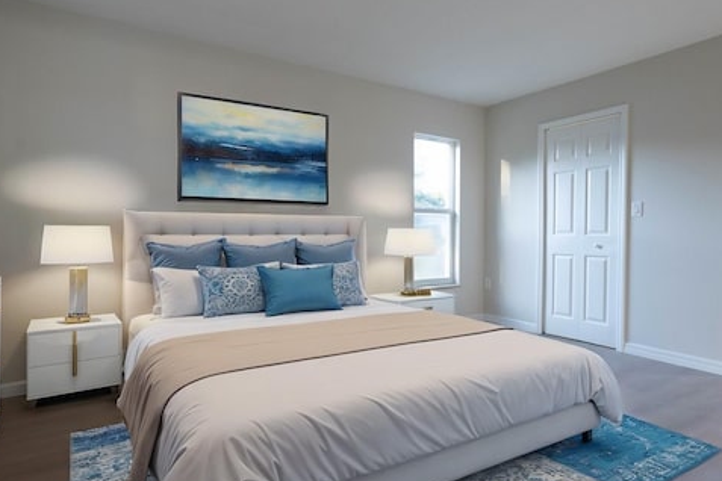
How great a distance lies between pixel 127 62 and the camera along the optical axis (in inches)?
132

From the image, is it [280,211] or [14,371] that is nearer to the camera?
[14,371]

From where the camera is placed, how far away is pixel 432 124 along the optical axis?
497 cm

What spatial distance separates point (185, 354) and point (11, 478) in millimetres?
948

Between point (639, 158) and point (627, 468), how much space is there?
2830 mm

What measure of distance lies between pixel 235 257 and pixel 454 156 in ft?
9.81

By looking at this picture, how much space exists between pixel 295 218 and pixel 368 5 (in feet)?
5.63

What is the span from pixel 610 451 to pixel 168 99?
363 cm

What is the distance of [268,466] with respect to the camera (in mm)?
1376

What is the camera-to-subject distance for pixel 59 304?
3.17 m

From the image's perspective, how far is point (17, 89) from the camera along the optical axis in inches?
119

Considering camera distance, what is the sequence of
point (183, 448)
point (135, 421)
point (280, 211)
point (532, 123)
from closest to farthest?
point (183, 448) → point (135, 421) → point (280, 211) → point (532, 123)

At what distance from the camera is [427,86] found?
4.66 m

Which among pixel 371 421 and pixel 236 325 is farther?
pixel 236 325

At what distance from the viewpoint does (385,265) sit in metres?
4.64

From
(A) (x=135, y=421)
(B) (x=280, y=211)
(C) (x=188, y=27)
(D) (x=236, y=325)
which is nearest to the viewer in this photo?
(A) (x=135, y=421)

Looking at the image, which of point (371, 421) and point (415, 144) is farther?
point (415, 144)

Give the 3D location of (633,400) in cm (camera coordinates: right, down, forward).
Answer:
(176, 103, 294)

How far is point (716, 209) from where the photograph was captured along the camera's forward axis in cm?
346

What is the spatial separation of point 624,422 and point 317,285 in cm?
200

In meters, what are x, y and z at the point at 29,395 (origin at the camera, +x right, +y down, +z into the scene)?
(-1.99, 0.93, 2.79)

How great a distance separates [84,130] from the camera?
3.21 m

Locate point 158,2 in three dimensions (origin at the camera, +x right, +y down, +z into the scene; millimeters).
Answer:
(-1314, -1546, 3009)
